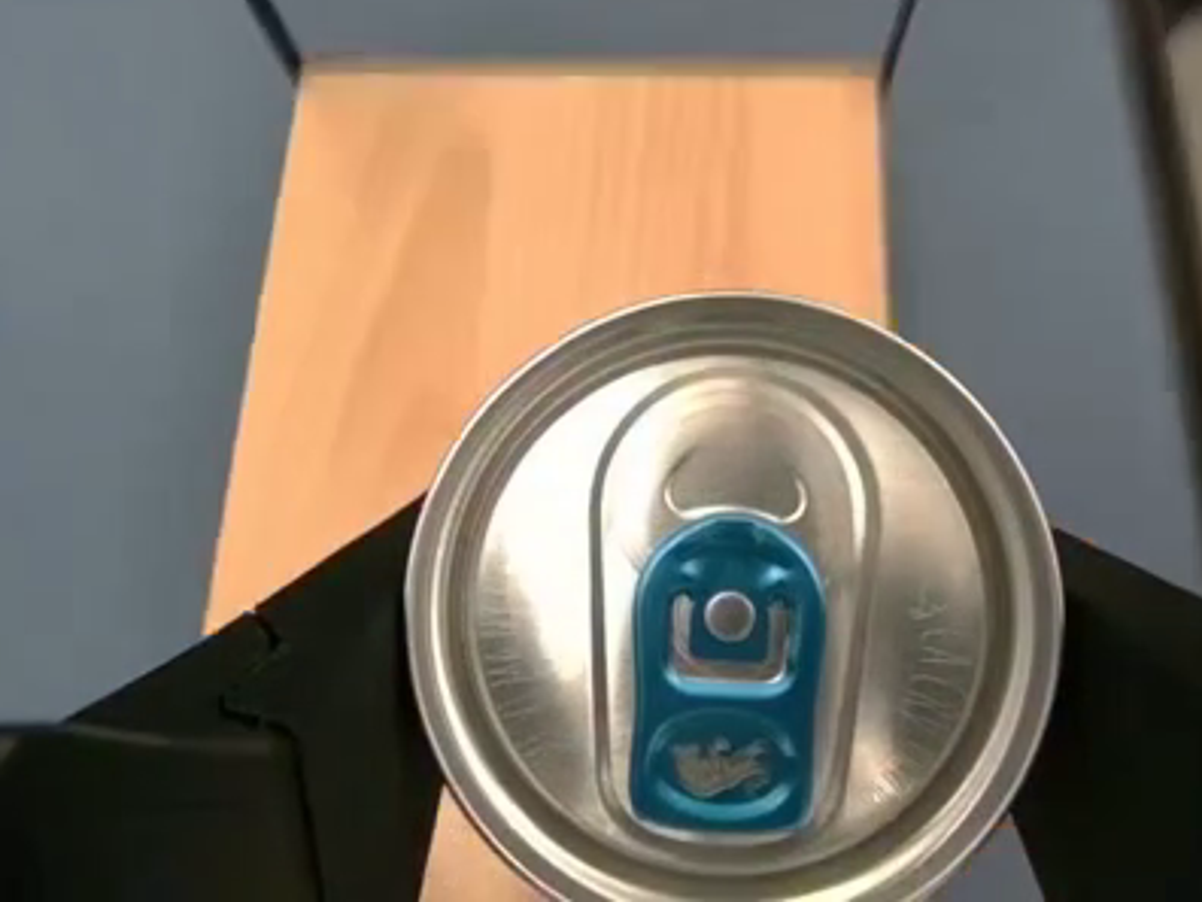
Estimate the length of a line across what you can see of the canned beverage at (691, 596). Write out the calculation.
Real size: about 5.2 cm
Edge pixels: (408, 596), (1060, 596)
Apparent size = 1060 - 408 = 652 px
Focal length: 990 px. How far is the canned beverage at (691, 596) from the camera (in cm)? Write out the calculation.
Distance = focal length * real size / apparent size = 990 * 5.2 / 652 = 7.9 cm
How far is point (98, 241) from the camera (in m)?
0.379
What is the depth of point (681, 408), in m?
0.084
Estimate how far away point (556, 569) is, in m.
0.081
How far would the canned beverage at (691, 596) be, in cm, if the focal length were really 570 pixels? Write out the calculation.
Distance = focal length * real size / apparent size = 570 * 5.2 / 652 = 4.5 cm
